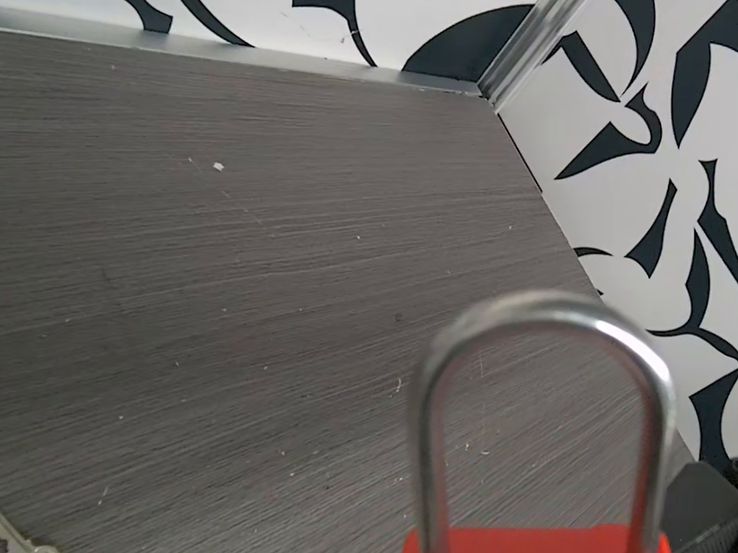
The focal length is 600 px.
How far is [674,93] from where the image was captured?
652 millimetres

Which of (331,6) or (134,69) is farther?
(331,6)

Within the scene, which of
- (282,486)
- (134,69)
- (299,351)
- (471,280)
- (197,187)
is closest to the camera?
(282,486)

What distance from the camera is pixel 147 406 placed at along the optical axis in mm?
398

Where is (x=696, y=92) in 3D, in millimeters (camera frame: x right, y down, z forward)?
(374, -200, 632)

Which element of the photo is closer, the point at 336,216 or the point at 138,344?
the point at 138,344

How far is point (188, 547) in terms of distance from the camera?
0.364 metres

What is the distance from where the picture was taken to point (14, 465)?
0.355 m

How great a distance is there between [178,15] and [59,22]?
9.0cm

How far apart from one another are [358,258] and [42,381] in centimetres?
23.8

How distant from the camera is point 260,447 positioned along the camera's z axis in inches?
16.17

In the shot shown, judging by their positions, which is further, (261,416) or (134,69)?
(134,69)

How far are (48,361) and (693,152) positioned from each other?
627 millimetres

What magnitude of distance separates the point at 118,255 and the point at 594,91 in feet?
1.871

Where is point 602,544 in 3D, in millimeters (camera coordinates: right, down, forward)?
(33, 35, 78)

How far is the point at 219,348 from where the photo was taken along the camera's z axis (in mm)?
439

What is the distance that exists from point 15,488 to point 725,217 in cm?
65.2

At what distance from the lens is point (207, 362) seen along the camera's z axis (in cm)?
42.8

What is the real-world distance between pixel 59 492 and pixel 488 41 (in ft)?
2.183

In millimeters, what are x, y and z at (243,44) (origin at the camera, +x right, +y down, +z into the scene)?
(-108, -207, 647)

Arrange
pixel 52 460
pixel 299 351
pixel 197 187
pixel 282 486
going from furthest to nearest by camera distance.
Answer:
pixel 197 187 → pixel 299 351 → pixel 282 486 → pixel 52 460

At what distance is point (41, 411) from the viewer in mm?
374

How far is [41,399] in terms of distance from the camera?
0.378 metres
